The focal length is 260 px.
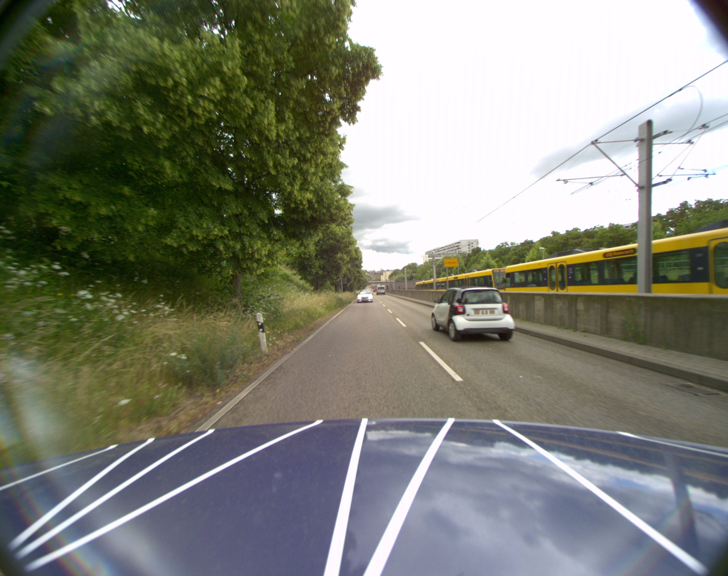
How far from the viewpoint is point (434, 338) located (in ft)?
27.3

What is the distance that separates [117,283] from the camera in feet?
22.5

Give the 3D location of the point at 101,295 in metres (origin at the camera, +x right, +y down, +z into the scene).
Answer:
(-6.26, 0.11, 6.07)

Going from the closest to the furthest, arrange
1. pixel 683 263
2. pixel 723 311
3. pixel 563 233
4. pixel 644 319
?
pixel 723 311 < pixel 644 319 < pixel 683 263 < pixel 563 233

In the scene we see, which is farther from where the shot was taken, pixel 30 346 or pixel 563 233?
pixel 563 233

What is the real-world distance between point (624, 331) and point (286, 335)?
8.97m

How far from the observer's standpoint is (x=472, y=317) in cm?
593

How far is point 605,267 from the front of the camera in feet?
47.9

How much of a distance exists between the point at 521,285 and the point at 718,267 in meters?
9.19

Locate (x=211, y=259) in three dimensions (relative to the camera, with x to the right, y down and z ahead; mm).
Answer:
(-4597, -939, 7615)

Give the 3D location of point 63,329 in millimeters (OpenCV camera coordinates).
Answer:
(-4558, 575, 3856)

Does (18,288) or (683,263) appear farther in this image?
(683,263)

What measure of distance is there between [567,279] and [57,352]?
63.5 ft

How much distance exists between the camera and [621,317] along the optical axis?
586 cm

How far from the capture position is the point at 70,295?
544 cm

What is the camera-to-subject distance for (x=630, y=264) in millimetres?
13089

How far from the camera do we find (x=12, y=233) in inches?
238

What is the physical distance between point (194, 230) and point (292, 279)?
18982mm

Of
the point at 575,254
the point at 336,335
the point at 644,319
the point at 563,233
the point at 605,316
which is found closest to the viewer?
the point at 644,319

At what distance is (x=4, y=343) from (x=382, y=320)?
1146 cm

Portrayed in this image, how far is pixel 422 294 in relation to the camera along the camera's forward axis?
28076 millimetres

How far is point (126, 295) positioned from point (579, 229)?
7791cm
